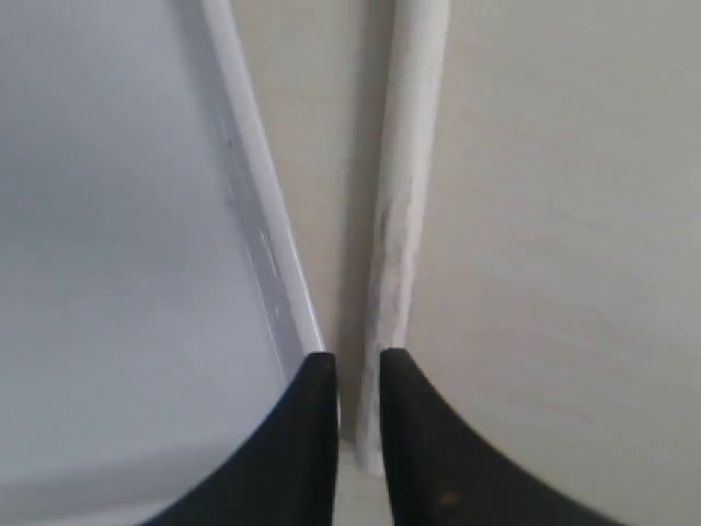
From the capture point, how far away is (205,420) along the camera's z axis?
187 mm

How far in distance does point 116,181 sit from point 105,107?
0.02m

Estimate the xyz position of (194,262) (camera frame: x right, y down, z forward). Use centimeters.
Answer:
(-4.9, 0.6, 17.2)

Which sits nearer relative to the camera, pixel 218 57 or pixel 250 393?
pixel 218 57

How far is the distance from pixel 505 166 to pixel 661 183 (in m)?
0.04

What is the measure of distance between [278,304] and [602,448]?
117 millimetres

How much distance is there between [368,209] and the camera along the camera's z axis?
6.48 inches

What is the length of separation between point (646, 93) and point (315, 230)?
101 millimetres

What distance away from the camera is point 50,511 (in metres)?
0.20

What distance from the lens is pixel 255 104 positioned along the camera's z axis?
0.16 meters

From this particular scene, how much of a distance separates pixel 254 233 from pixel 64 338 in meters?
0.08

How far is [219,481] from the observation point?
7.1 centimetres

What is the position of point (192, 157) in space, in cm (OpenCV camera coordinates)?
(-4.7, -2.6, 16.3)

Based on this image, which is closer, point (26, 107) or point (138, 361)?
point (26, 107)

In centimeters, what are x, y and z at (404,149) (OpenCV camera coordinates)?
(1.7, -2.7, 15.9)

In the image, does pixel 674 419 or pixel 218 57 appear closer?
pixel 218 57

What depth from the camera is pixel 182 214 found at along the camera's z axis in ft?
0.55

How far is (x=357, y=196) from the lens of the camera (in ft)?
0.54

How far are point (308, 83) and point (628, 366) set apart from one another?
13.2cm

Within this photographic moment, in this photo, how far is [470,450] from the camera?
3.05 inches

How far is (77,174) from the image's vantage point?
16.7 cm
